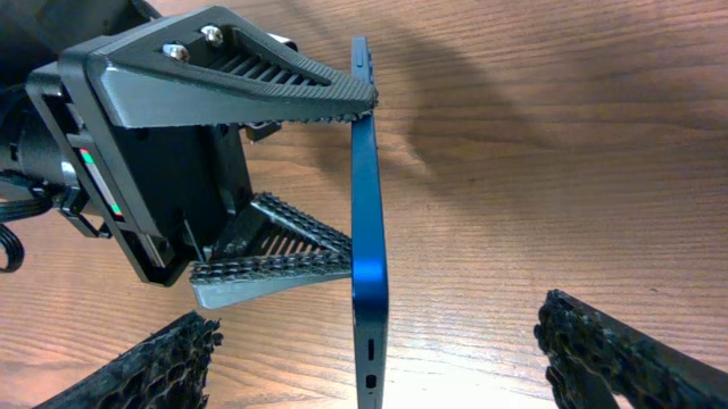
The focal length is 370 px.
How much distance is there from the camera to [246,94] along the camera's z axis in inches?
4.29

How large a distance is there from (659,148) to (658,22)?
94 mm

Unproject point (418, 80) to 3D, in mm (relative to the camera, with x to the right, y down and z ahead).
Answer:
(49, -104, 313)

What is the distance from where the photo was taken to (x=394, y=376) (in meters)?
0.266

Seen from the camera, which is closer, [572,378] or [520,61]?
[572,378]

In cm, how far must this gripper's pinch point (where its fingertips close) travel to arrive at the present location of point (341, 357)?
20.7

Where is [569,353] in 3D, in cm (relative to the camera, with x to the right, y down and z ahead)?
(4.1, 3.0, 7.2)

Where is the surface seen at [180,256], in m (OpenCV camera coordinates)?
(-0.083, 0.024, 0.168)

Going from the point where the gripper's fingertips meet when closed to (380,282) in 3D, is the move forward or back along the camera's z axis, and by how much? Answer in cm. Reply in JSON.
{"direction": "back", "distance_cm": 2.1}

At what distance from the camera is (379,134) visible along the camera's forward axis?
31.4 cm

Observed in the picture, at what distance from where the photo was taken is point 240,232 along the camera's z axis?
182 millimetres

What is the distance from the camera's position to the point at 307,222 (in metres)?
0.189

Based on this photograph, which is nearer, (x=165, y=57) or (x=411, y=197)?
(x=165, y=57)

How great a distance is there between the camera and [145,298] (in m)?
0.369

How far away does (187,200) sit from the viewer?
6.06 inches

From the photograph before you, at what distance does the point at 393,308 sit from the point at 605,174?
17.4 centimetres

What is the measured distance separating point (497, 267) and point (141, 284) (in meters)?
0.342

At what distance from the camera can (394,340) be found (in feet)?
0.891

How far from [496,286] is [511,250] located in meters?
0.027

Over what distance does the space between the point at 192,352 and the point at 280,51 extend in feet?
0.338

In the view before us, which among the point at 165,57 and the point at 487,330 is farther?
the point at 487,330

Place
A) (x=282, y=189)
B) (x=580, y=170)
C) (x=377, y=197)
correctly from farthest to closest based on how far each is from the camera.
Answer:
(x=282, y=189), (x=580, y=170), (x=377, y=197)

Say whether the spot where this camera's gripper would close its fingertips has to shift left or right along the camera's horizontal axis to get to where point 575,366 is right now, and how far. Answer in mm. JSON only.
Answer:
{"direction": "right", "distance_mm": 41}

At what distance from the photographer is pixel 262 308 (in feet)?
1.043

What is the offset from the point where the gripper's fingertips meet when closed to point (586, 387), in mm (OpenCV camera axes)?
(41, -2, -29)

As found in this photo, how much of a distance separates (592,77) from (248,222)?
0.842 feet

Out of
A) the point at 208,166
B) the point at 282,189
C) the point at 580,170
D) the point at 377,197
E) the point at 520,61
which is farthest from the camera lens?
the point at 282,189
